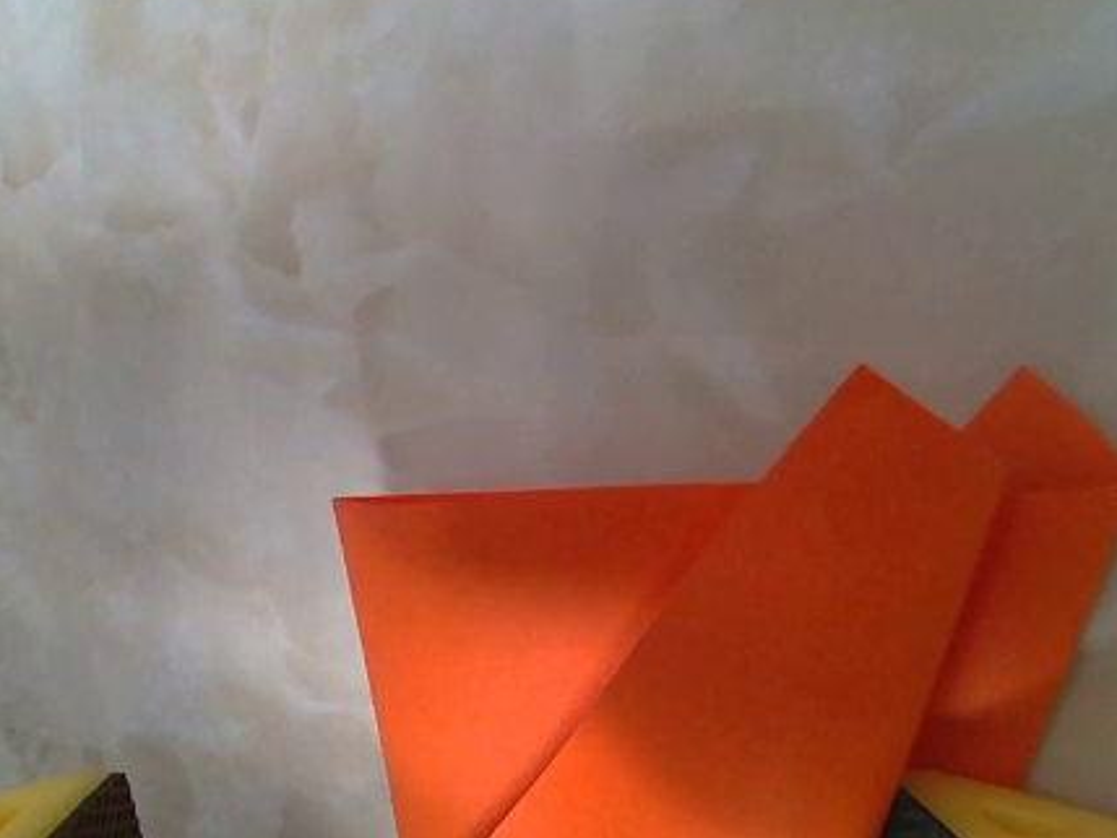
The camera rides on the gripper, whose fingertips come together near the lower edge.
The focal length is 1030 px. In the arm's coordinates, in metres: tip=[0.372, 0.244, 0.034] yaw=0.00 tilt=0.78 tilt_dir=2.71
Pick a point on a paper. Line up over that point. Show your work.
Paper: pixel (704, 763)
Spot straight below the gripper: (558, 788)
Offset right in the picture ≈ 0.015 m
Offset up in the picture ≈ 0.007 m
Picture right, in the arm's axes = (cos(yaw), sin(yaw)) = (cos(0.00), sin(0.00)) = (1.000, 0.000)
Picture up, in the arm's axes = (-sin(yaw), cos(yaw)) = (0.000, 1.000)
Move = offset right * picture right + offset up * picture up = 0.015 * (1.000, 0.000) + 0.007 * (0.000, 1.000) = (0.015, 0.007) m
Goal = tip + move = (0.372, 0.244) + (0.015, 0.007) = (0.387, 0.251) m
Length of the move = sqrt(0.015^2 + 0.007^2) = 0.017 m
Lined up before the move (within 0.02 m)? 0.017 < 0.02, so yes
